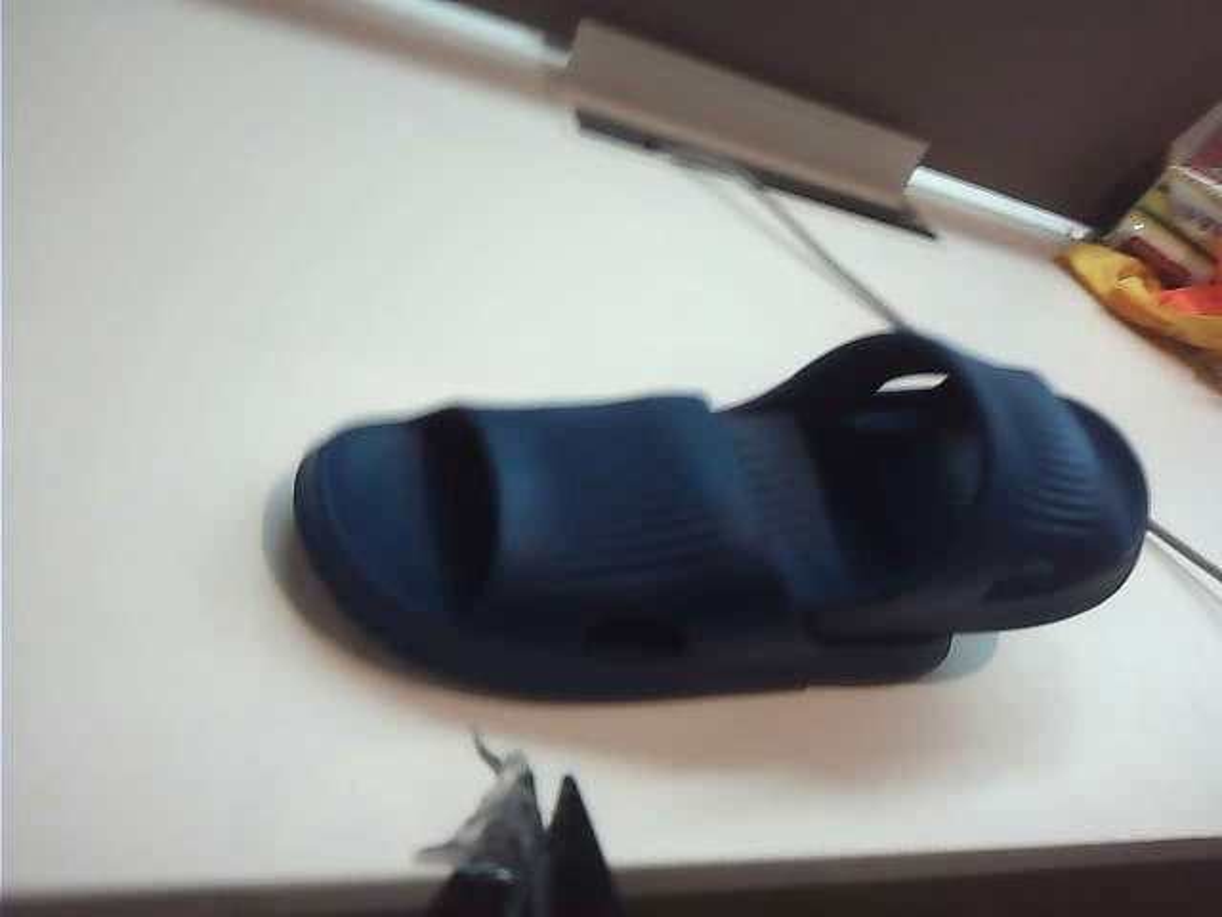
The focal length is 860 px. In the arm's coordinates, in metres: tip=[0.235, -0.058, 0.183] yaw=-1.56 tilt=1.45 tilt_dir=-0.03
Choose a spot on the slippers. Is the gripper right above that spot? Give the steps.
Slippers: at (728, 526)
Going straight down, the gripper lands: below the picture
Gap right in the picture ≈ 0.072 m
Gap up in the picture ≈ 0.167 m
Picture right, in the arm's axes = (cos(yaw), sin(yaw)) = (cos(-1.56), sin(-1.56)) = (0.011, -1.000)
Picture up, in the arm's axes = (-sin(yaw), cos(yaw)) = (1.000, 0.011)
Move = gap right * picture right + gap up * picture up = 0.072 * (0.011, -1.000) + 0.167 * (1.000, 0.011) = (0.168, -0.070) m
Goal = tip + move = (0.235, -0.058) + (0.168, -0.070) = (0.403, -0.128) m
Distance to move = sqrt(0.168^2 + (-0.070)^2) = 0.182 m
Lined up (within 0.02 m)? 0.182 >= 0.02, so no
